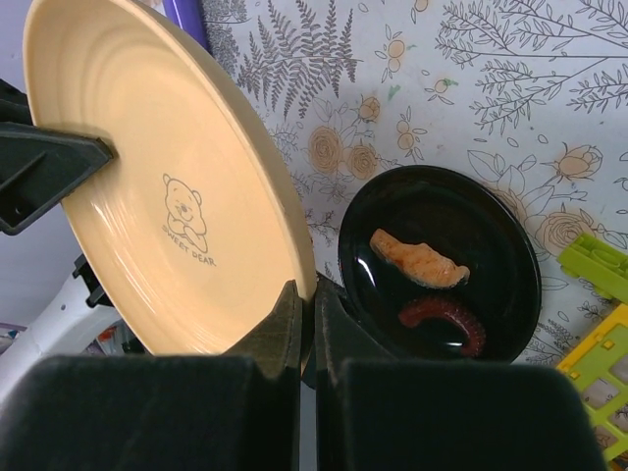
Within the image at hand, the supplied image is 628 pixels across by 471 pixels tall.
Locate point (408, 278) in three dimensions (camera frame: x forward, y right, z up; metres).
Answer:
(0.276, 0.067, -0.027)

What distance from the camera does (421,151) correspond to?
0.261 metres

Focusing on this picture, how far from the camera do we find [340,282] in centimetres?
35.0

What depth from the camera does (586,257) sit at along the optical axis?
179 mm

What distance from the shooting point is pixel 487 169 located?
0.232 meters

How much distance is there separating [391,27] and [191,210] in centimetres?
18.2

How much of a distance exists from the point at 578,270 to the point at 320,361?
0.537 ft

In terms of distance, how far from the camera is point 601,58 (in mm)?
181

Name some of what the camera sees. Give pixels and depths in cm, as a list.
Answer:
- dark red curl (441, 307): 25.6 cm
- black dish (417, 211): 26.4 cm

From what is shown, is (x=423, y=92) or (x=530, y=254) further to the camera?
(x=423, y=92)

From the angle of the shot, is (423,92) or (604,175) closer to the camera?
(604,175)

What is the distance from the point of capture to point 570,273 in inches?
7.37

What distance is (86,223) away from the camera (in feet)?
0.761

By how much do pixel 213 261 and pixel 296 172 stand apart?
18.7cm

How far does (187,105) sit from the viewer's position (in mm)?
148

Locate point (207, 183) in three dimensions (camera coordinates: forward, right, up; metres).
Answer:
(0.163, -0.045, 0.024)

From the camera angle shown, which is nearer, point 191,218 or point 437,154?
point 191,218
